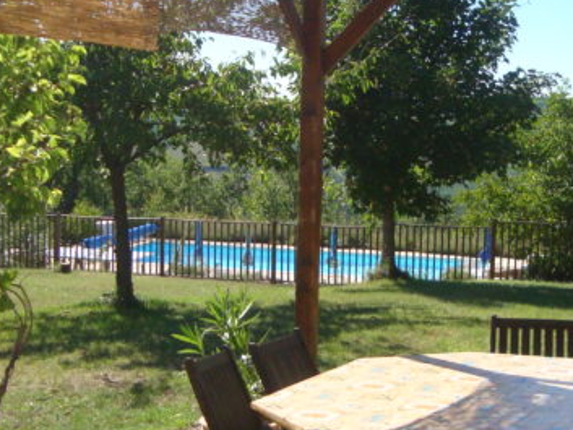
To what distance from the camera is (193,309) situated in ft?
42.4

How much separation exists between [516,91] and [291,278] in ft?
15.9

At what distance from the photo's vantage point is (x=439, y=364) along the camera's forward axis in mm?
4824

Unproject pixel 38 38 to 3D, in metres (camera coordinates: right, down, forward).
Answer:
(-1.08, -0.77, 4.70)

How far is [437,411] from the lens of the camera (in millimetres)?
3770

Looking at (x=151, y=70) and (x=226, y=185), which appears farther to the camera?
(x=226, y=185)

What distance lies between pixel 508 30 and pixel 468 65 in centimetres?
120

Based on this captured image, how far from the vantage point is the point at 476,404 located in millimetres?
3861

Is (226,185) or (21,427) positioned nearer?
(21,427)

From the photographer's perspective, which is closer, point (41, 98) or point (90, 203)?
point (41, 98)

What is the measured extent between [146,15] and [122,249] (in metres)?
8.25

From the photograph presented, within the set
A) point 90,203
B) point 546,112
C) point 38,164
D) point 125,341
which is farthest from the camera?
point 90,203

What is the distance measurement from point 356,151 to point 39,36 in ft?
40.3

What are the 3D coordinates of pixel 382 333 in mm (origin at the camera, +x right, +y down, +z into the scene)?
(1005, 1243, 10985)

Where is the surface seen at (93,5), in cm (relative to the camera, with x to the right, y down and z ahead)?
(-84, -91, 471)

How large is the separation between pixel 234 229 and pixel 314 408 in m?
15.2

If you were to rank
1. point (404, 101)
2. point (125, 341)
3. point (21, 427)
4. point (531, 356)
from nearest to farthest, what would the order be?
point (531, 356) → point (21, 427) → point (125, 341) → point (404, 101)

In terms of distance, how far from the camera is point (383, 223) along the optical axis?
18.2 metres

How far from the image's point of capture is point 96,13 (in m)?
4.77

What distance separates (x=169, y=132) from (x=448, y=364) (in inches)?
305

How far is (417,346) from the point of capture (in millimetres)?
10122

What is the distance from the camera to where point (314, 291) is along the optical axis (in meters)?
5.61

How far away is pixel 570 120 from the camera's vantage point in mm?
22065
